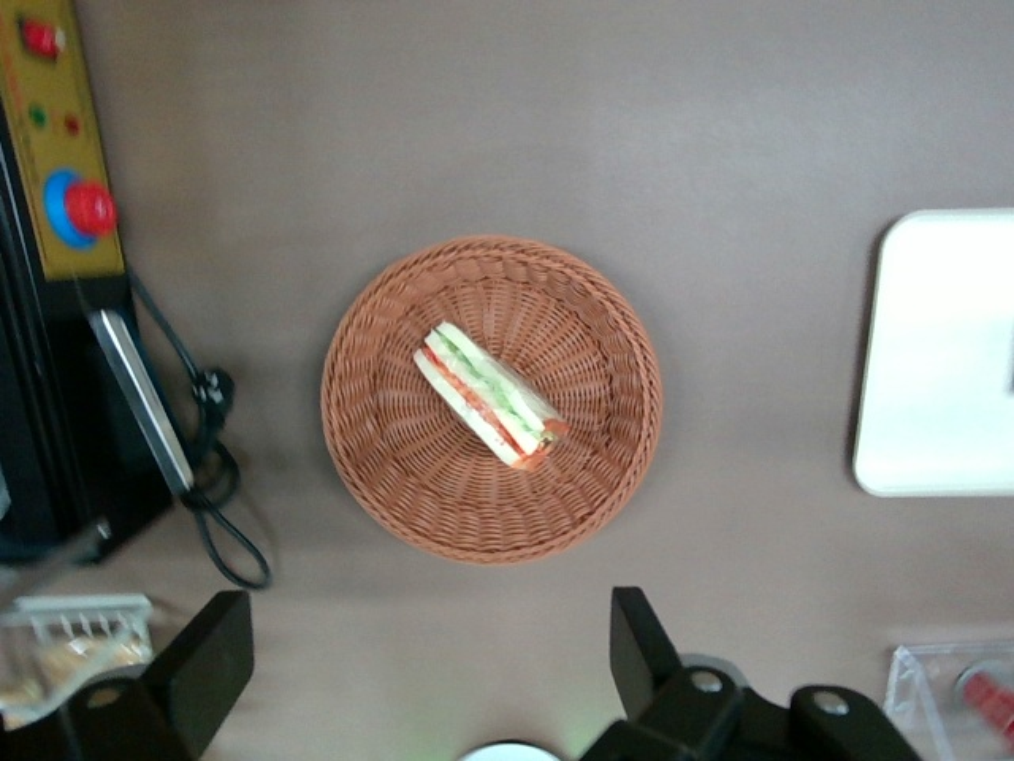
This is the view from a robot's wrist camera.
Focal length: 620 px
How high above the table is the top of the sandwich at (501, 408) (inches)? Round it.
5
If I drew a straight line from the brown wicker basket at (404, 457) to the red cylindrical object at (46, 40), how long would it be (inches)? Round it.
17
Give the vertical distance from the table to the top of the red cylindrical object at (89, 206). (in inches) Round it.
3
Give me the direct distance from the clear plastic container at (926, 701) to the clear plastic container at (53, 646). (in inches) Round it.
37
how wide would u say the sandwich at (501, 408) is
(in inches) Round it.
2
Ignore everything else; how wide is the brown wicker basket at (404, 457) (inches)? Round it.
12
